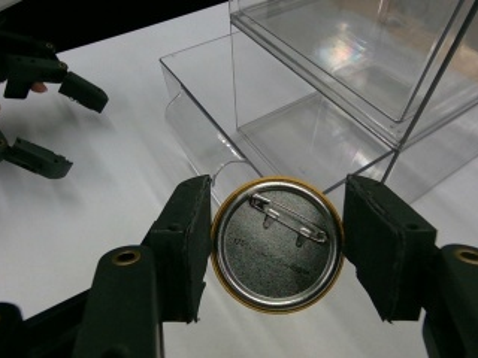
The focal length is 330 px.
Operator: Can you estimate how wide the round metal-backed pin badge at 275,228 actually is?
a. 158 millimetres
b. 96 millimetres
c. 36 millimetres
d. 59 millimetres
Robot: c. 36 millimetres
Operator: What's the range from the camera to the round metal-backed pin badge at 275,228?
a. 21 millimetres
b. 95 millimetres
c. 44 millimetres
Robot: b. 95 millimetres
